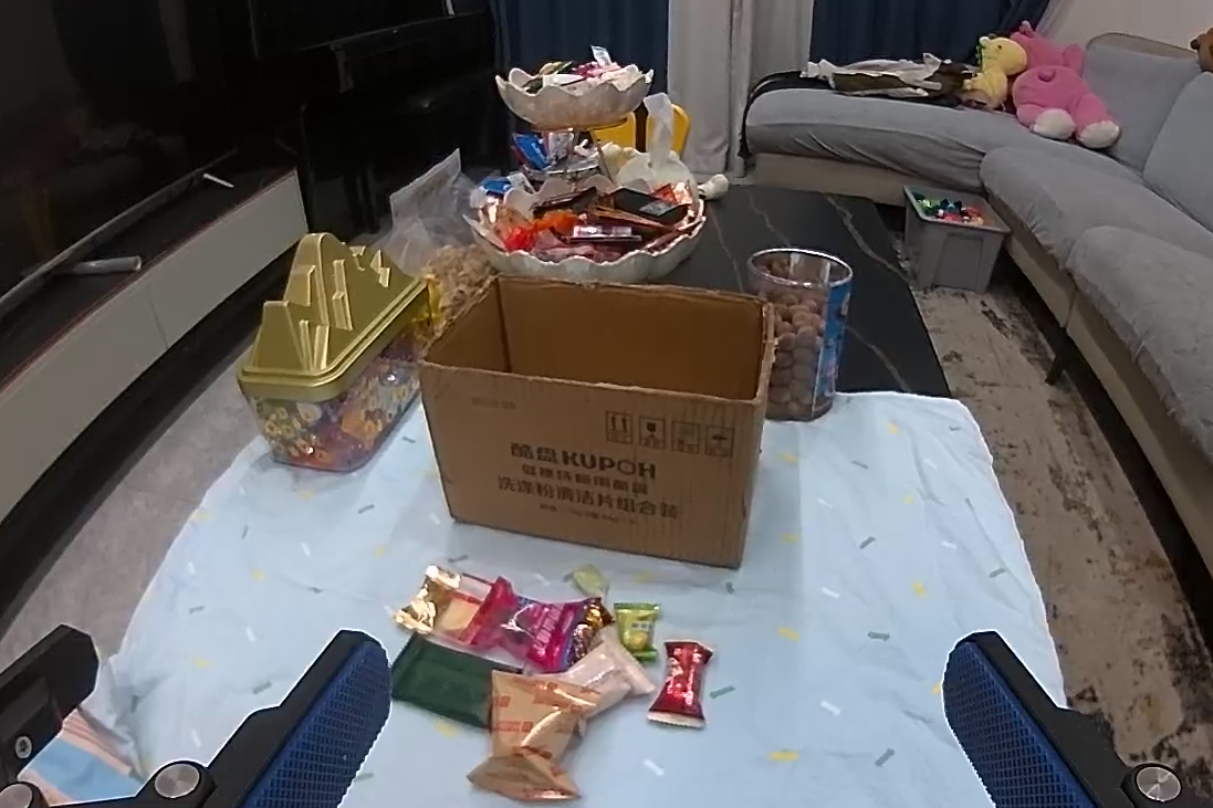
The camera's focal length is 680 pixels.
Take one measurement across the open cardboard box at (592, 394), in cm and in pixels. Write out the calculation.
Real span ≈ 20.6 cm
Opposite edges: (569, 542), (610, 284)
Span in pixels = √((610 − 569)² + (542 − 284)²) = 261 px
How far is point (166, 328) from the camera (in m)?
1.234
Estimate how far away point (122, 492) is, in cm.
112.7
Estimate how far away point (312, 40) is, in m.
1.735
